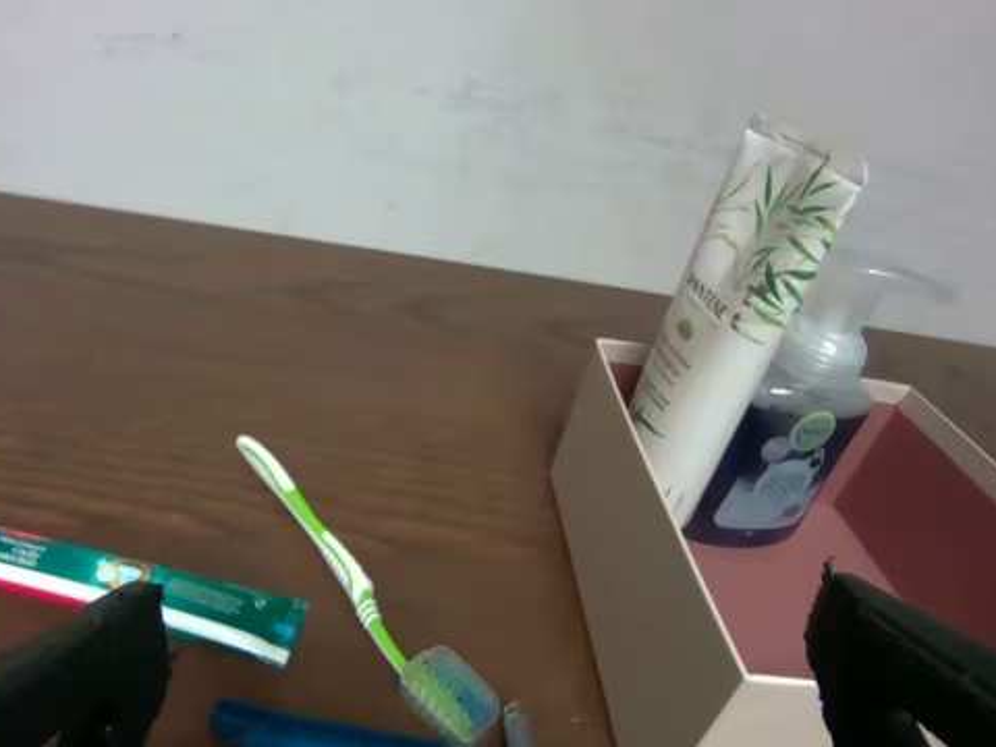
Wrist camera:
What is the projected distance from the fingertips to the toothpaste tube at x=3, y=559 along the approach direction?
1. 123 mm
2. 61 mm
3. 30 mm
1
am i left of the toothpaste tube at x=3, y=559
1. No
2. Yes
1
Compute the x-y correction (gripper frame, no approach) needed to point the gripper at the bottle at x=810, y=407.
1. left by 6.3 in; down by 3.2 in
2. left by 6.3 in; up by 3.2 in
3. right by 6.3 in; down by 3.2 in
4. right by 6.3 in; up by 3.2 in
3
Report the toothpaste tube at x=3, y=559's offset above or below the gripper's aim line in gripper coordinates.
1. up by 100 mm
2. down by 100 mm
2
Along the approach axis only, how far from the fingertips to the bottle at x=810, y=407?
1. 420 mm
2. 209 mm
2
